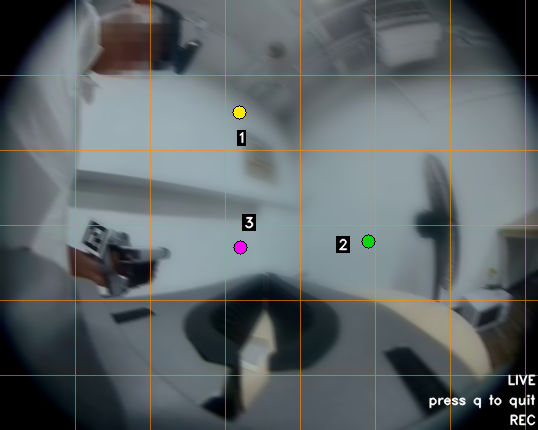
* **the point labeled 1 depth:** 120 cm.
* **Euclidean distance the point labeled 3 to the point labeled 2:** 127 cm.
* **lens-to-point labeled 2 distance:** 113 cm.
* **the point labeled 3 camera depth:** 104 cm.
